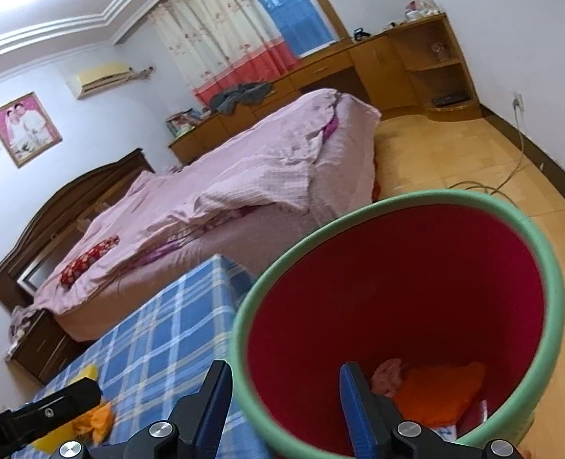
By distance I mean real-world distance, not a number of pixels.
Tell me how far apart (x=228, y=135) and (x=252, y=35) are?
116.8cm

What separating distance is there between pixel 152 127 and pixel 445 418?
388.5 centimetres

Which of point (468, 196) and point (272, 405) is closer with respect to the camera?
point (272, 405)

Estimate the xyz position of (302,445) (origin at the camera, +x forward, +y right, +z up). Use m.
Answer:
(0.141, 0.011, -0.115)

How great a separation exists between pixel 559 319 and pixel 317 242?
224mm

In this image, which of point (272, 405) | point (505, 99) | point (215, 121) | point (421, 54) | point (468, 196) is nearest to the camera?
point (272, 405)

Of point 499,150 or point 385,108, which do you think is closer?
point 499,150

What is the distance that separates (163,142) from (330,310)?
3.717 metres

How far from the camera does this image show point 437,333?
33.4 centimetres

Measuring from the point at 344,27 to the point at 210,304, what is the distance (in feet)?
10.885

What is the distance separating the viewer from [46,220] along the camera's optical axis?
2.017 meters

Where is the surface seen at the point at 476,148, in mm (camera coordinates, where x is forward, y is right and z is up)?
(1540, 1094, 517)

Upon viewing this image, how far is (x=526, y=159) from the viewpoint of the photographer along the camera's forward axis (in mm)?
1210

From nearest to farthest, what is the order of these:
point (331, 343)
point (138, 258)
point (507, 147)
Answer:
point (331, 343) < point (138, 258) < point (507, 147)

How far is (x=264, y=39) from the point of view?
290.4cm

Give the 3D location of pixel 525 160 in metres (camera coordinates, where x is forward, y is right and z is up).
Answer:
(1.205, 1.185, 0.407)

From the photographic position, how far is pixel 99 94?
2840 millimetres

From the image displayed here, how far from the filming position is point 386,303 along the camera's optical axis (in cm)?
33.6

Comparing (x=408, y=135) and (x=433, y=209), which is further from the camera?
(x=408, y=135)

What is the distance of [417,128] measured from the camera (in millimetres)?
2216

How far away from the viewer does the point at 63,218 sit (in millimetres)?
2158

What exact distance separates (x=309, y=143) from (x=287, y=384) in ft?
3.042

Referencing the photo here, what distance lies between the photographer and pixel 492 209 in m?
0.207
